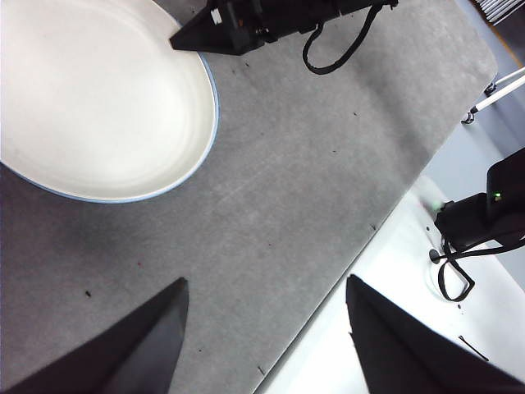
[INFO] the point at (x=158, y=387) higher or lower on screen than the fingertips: lower
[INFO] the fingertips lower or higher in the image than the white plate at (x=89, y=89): lower
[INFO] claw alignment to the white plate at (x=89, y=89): left by 14.7 centimeters, up by 4.6 centimeters
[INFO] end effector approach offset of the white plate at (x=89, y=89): 21.3 centimeters
